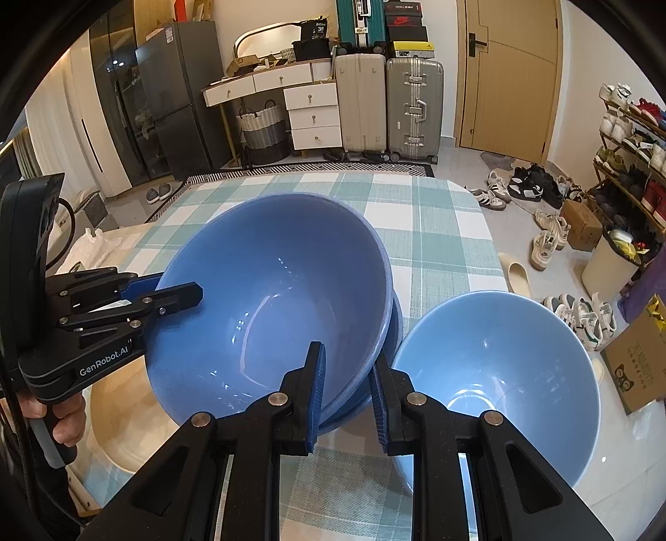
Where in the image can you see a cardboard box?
[636,366]

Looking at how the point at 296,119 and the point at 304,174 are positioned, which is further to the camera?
the point at 296,119

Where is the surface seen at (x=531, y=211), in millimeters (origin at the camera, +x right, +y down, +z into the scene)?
(1186, -486, 1249)

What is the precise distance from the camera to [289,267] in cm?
21.4

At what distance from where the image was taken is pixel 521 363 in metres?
0.19

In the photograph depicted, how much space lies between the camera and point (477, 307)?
0.19 metres

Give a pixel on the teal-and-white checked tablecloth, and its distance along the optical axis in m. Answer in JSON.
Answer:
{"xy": [437, 233], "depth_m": 0.390}

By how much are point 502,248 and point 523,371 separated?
1082mm

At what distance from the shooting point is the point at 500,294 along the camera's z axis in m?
0.19

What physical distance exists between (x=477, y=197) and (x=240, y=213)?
1.41m

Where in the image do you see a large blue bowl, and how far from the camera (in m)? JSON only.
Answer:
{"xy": [283, 291], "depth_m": 0.218}

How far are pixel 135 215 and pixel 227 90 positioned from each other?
140.1 centimetres

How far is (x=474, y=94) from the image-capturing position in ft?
4.95

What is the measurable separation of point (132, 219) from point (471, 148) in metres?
3.26

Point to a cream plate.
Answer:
(120, 420)

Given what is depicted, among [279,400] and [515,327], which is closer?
[279,400]

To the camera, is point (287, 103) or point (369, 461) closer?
point (369, 461)

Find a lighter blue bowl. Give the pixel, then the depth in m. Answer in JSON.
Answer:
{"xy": [500, 374], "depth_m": 0.203}

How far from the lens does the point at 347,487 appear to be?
0.589 ft

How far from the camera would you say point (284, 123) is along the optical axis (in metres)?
1.75

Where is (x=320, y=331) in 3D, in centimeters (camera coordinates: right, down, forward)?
(-1.8, 3.3, 19.4)

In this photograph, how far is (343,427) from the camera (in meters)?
0.22
